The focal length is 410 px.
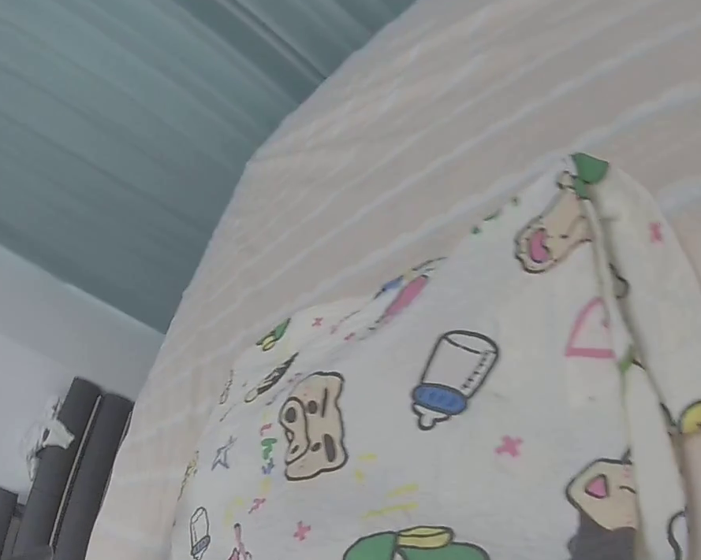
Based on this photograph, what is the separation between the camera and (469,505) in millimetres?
100

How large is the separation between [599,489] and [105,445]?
2152 mm

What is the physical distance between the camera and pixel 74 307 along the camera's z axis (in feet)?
6.53

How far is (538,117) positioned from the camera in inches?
10.37

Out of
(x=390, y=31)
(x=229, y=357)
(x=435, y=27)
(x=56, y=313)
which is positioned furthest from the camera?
(x=56, y=313)

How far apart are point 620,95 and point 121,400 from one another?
7.423ft

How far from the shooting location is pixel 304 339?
26.5 cm

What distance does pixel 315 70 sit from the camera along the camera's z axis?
136.1 centimetres

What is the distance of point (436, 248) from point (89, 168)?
1.82 m

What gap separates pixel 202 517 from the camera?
206 mm

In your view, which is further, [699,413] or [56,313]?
[56,313]

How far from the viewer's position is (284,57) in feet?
4.38

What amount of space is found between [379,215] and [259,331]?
0.550 feet

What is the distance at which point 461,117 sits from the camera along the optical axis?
35.2 centimetres

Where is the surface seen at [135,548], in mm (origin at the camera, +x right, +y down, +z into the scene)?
(-262, 292, 377)

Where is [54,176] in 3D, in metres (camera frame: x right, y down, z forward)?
(-1.269, -0.513, 1.610)

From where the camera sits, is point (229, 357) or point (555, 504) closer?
point (555, 504)

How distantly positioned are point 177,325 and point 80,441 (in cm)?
141.9

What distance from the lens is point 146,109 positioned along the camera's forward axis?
57.07 inches

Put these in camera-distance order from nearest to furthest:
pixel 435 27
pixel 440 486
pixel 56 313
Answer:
1. pixel 440 486
2. pixel 435 27
3. pixel 56 313

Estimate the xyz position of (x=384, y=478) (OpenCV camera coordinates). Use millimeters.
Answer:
(11, 65, 124)

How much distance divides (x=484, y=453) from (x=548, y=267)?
6.5 centimetres

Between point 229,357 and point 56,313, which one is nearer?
point 229,357
